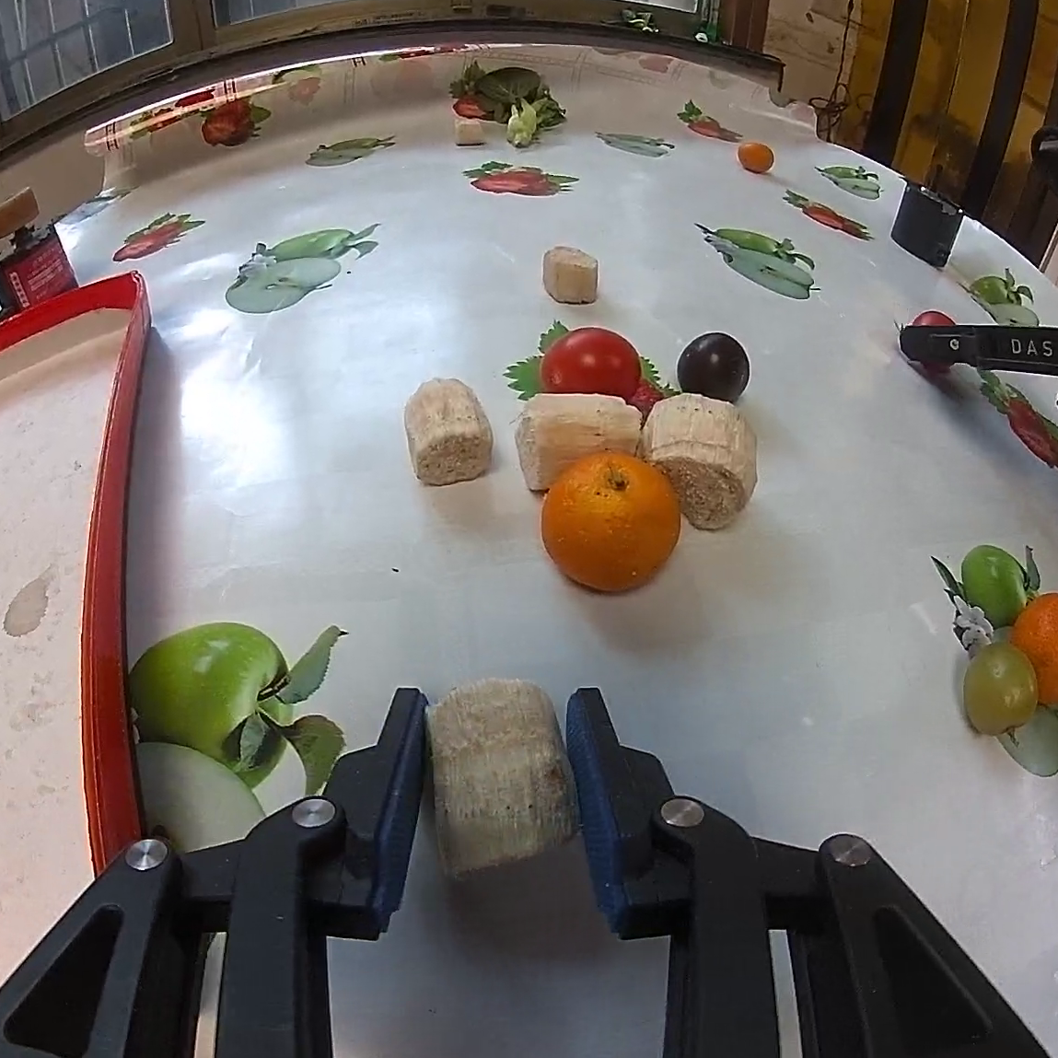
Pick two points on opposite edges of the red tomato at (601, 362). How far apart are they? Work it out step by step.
True size ≈ 3.2 cm
Edges: (541, 357), (640, 366)
Size in pixels = √((640 - 541)² + (366 - 357)²) = 99 px
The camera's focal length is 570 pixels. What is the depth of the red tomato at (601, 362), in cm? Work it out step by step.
Distance = focal length × true size / size in pixels = 570 × 3.2 / 99 = 18.4 cm
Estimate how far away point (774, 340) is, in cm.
22.6
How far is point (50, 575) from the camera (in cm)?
14.7
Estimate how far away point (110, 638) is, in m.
0.12
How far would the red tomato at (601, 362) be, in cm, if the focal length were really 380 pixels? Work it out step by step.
Distance = focal length × true size / size in pixels = 380 × 3.2 / 99 = 12.3 cm
